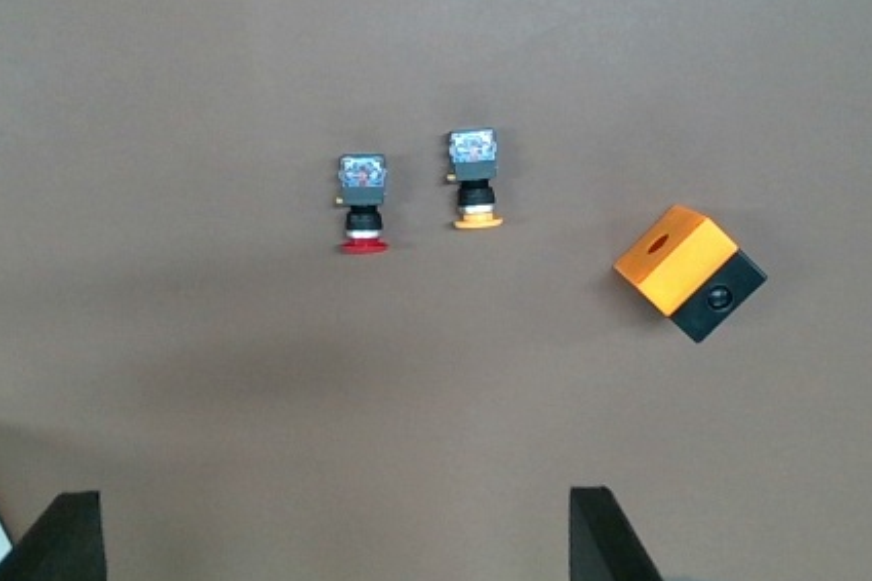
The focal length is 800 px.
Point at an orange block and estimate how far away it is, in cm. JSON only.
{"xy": [686, 247], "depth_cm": 57.4}
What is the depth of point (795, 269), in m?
0.648
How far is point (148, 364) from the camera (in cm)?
67.7
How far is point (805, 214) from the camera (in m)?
0.641
